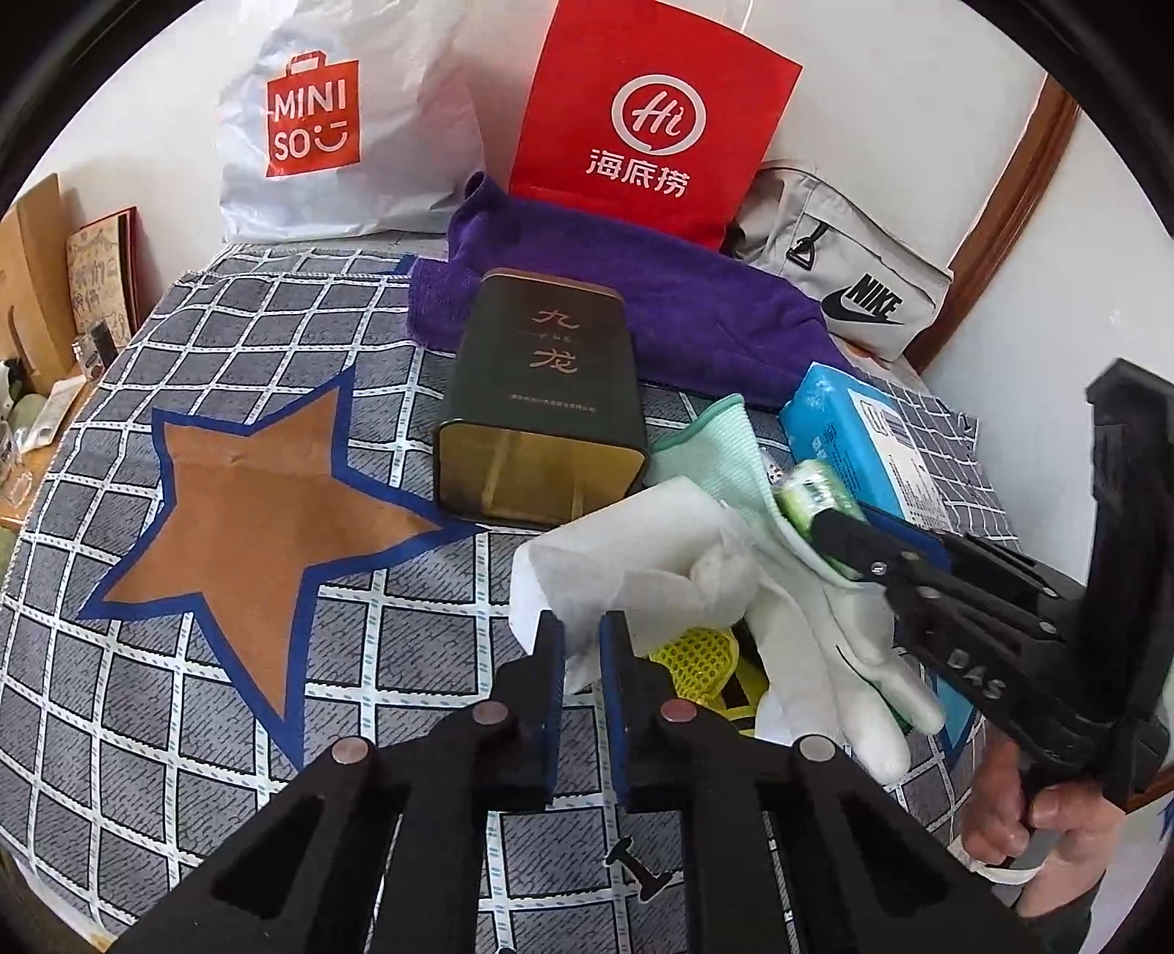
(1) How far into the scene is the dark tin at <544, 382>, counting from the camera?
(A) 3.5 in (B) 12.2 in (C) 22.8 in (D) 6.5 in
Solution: D
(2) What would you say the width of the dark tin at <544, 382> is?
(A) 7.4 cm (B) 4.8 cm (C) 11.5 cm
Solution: A
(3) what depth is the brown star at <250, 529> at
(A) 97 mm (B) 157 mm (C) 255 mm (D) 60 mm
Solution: B
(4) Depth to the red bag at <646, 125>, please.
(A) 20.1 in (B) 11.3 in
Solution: B
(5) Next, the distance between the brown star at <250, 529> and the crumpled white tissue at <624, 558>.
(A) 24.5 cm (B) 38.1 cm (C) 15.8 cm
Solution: C
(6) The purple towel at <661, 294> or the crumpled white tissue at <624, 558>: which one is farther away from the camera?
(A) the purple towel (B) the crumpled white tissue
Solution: A
